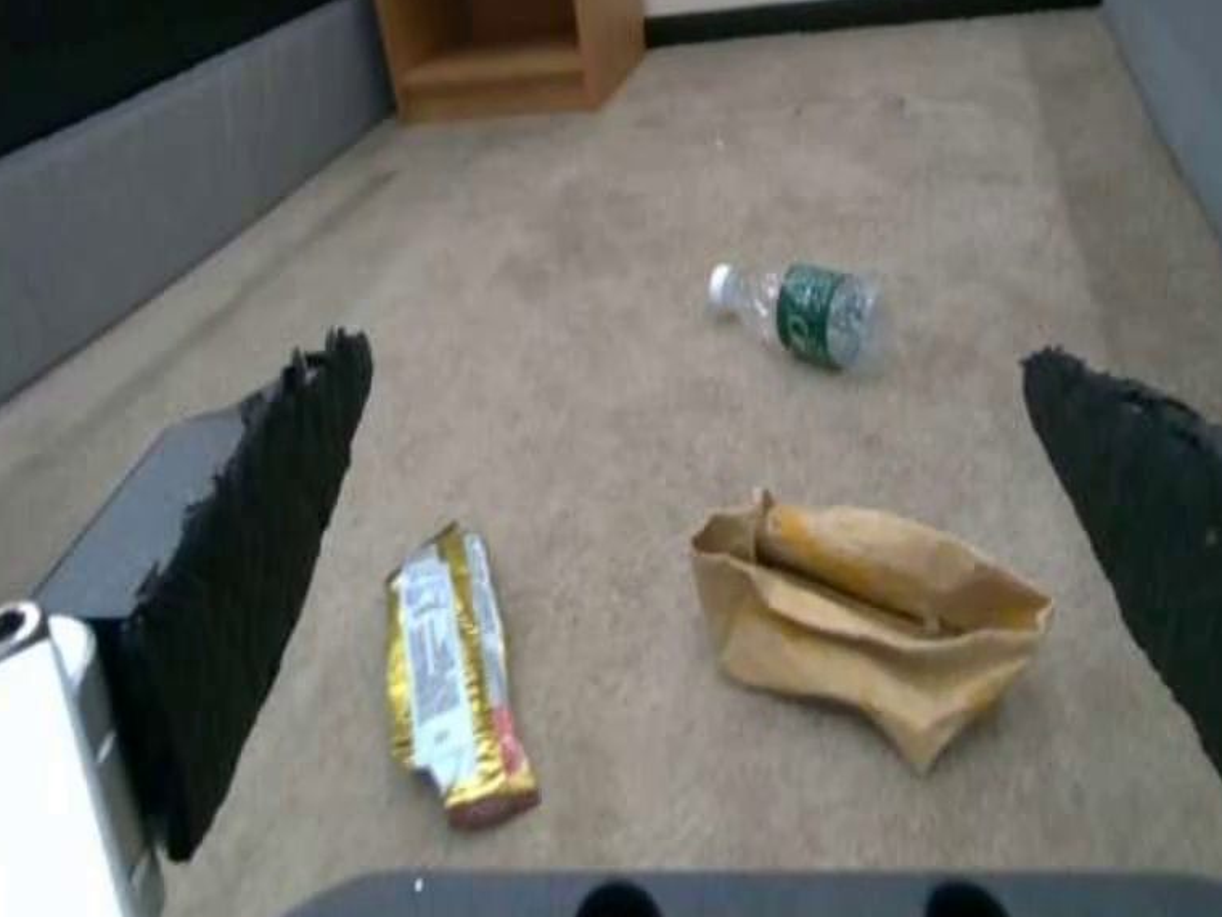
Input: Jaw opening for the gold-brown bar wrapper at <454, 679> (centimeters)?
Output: 7.2
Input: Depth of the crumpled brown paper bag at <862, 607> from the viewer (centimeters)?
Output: 44.0
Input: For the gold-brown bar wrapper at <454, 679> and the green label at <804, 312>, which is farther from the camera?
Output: green label
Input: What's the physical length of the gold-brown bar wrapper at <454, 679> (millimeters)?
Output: 164
